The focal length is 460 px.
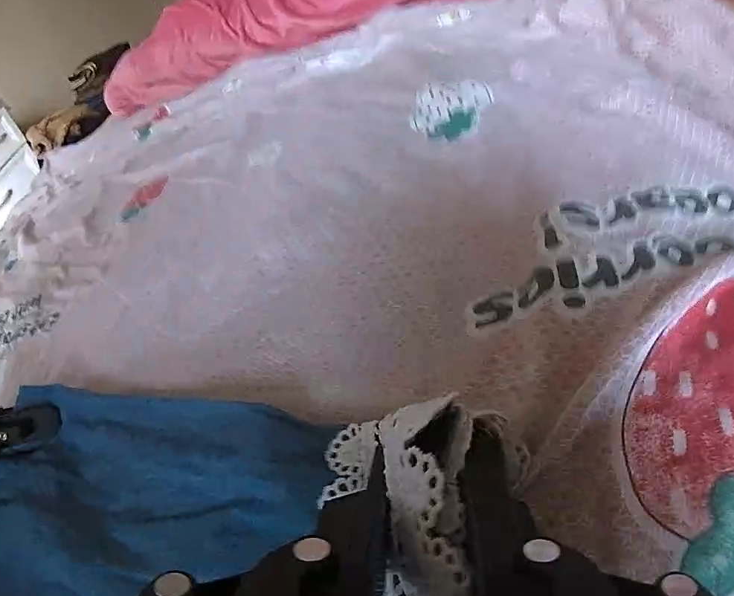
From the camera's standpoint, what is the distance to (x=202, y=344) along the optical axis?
22.4 cm

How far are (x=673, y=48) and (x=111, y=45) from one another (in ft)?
9.687

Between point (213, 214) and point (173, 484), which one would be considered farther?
point (213, 214)

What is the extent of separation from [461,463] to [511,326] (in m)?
0.069

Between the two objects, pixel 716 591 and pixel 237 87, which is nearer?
pixel 716 591

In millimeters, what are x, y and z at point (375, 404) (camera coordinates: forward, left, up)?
(160, -3, -38)

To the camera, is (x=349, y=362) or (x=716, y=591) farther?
(x=349, y=362)

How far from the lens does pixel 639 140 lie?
0.626 ft

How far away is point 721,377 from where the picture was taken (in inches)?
3.93

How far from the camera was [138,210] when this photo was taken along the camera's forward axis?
38.9cm

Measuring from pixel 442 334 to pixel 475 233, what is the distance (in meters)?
0.056

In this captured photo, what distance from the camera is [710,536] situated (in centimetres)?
7.4

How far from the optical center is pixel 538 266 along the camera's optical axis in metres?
0.164

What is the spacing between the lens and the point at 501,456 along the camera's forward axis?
0.099m

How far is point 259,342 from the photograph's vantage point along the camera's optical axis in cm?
20.7

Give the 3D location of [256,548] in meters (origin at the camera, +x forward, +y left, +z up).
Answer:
(0.126, 0.037, -0.077)

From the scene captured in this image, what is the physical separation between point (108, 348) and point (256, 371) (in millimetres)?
138
